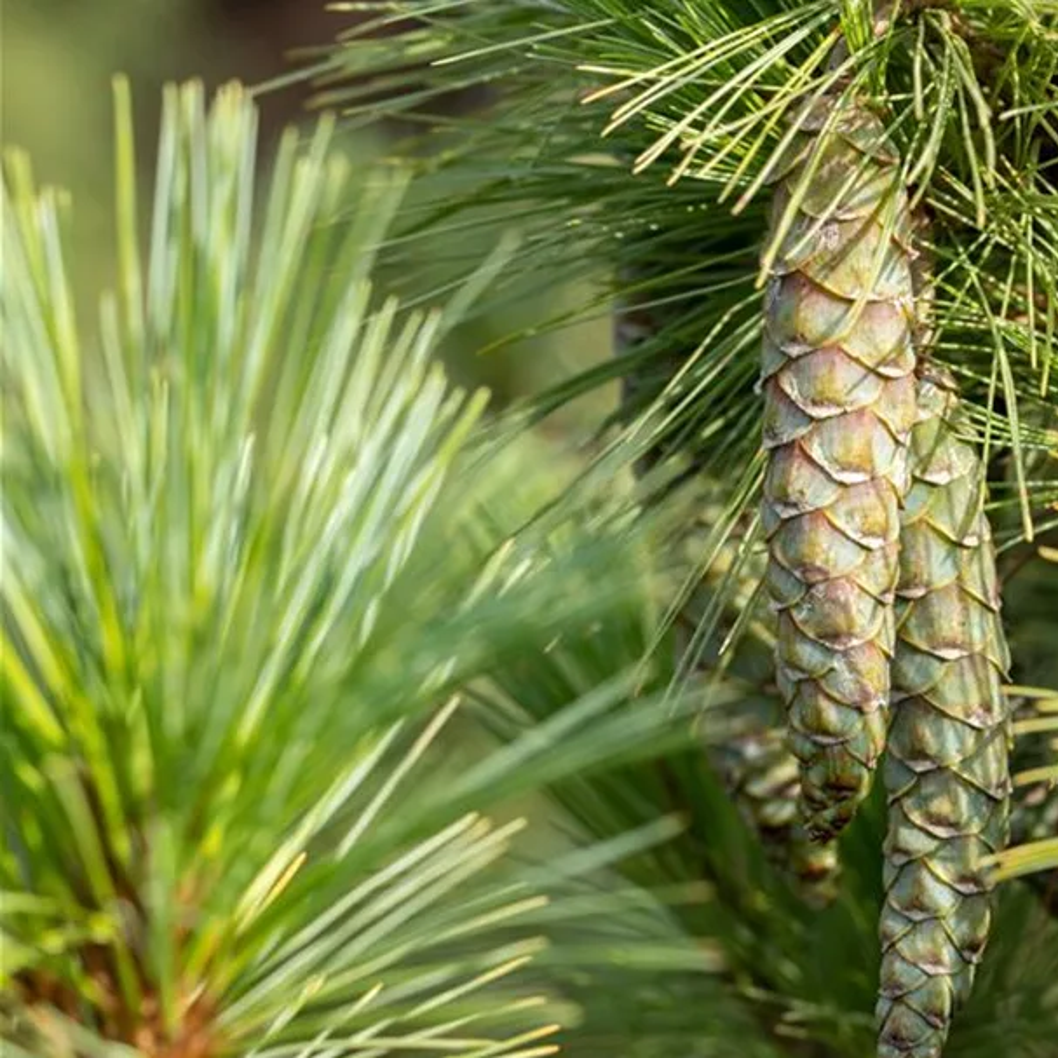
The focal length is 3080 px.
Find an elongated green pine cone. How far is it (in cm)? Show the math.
Pixel: (839, 443)
Edge pixels: (834, 835), (839, 103)
Size in the image = √((839 − 834)² + (835 − 103)²) = 732 px
True size ≈ 14.5 cm
Distance from the camera = focal length × true size / size in the image = 3080 × 14.5 / 732 = 61.0 cm
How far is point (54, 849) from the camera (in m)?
0.558
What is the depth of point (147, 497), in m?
0.560
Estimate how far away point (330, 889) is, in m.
0.581
